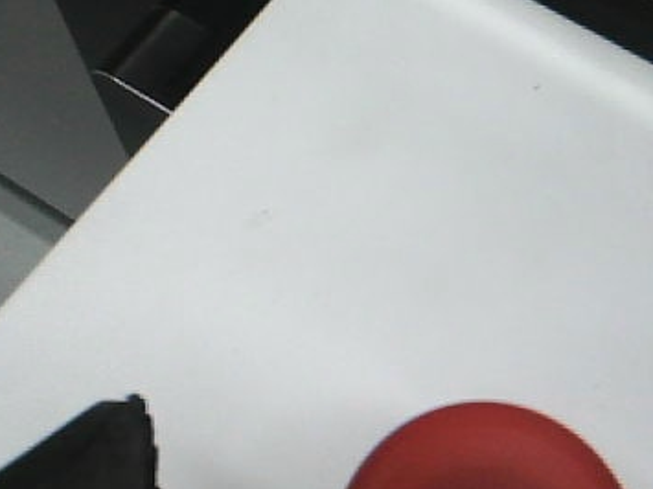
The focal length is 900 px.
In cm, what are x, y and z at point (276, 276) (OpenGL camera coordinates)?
(-1.1, -0.7, -20.1)

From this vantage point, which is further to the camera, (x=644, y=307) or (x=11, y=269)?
(x=11, y=269)

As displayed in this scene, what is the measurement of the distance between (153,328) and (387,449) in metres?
0.095

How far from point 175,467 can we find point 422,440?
0.086m

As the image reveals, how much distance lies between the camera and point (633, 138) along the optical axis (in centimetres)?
21.4

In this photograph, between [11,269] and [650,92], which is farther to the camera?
[11,269]

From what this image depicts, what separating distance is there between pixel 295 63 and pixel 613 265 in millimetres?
91

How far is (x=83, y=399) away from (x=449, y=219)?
8.8 cm

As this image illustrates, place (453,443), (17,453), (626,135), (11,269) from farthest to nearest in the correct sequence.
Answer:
(11,269) → (626,135) → (17,453) → (453,443)

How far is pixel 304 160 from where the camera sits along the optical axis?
0.213m

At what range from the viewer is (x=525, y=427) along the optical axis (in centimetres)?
11.3

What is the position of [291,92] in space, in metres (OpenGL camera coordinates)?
(-0.008, 0.037, -0.220)

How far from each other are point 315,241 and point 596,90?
8.0 centimetres

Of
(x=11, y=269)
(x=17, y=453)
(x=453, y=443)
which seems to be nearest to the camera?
(x=453, y=443)

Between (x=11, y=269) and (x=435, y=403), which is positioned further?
(x=11, y=269)

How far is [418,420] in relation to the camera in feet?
0.381

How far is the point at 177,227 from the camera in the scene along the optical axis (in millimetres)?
206

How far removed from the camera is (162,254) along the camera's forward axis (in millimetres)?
204

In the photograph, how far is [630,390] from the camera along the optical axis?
0.620ft

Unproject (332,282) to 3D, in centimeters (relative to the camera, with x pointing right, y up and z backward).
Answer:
(0.1, -0.8, -20.1)

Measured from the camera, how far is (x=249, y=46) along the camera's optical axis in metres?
0.226

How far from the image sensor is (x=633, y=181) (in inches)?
8.23
